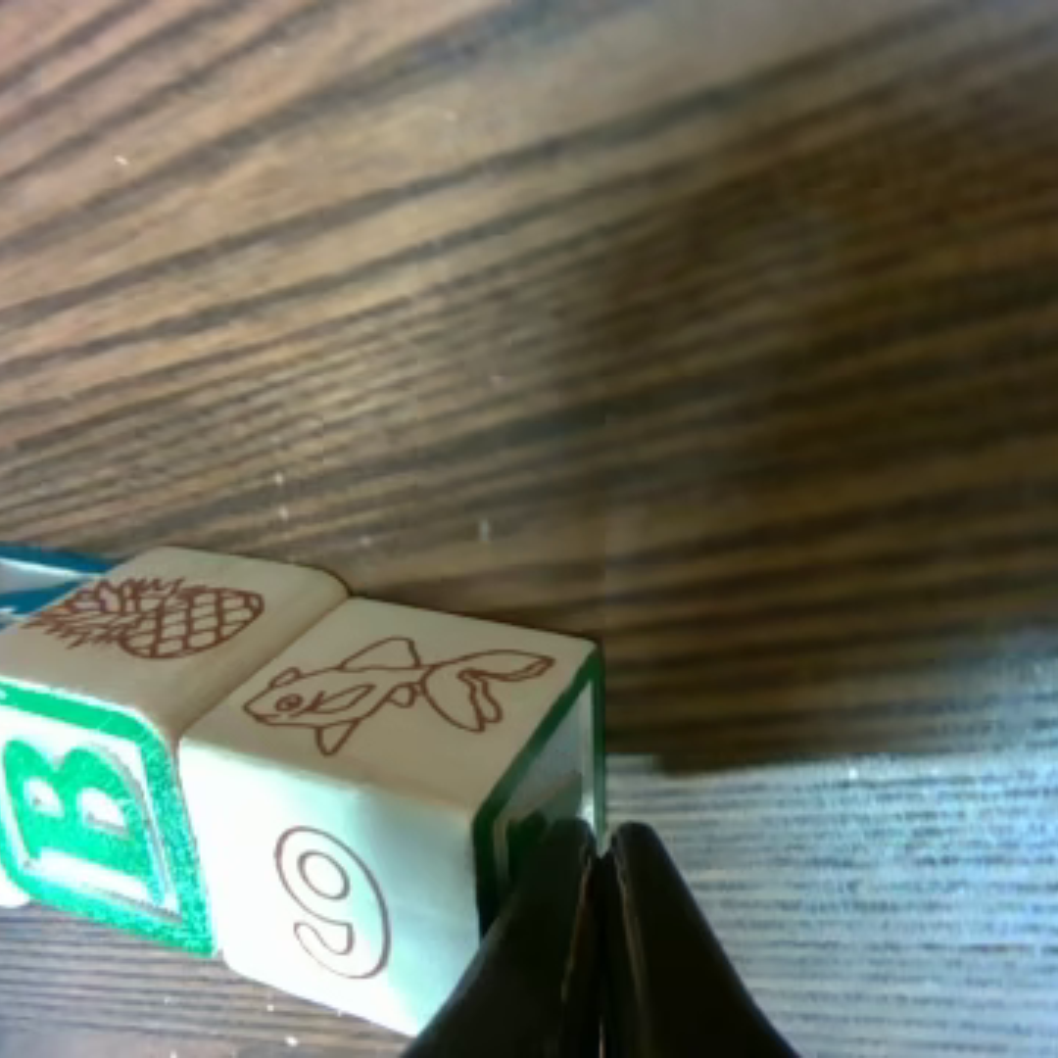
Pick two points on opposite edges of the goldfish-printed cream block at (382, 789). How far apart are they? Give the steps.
Actual span ~ 4.4 cm
Edges: (229, 965), (521, 631)
Span in pixels = sqrt((521 - 229)**2 + (965 - 631)**2) = 444 px
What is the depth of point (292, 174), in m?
0.093
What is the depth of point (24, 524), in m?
0.126
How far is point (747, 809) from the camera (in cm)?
10.4
